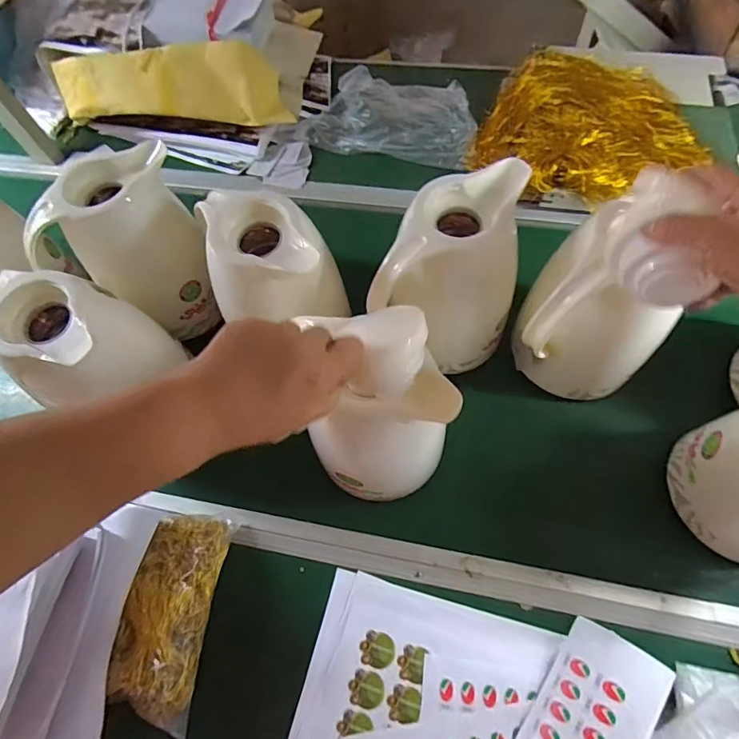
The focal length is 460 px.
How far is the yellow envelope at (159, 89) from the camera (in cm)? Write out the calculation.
Endpoints: (56, 84), (280, 84)
True size ~ 36.1 cm
Size in pixels = 280 - 56 = 224 px
Depth = focal length * true size / size in pixels = 460 * 36.1 / 224 = 74.1 cm
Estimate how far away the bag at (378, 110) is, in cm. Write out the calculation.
Endpoints: (303, 123), (467, 151)
True size ~ 28.5 cm
Size in pixels = sqrt((467 - 303)**2 + (151 - 123)**2) = 166 px
Depth = focal length * true size / size in pixels = 460 * 28.5 / 166 = 79.0 cm
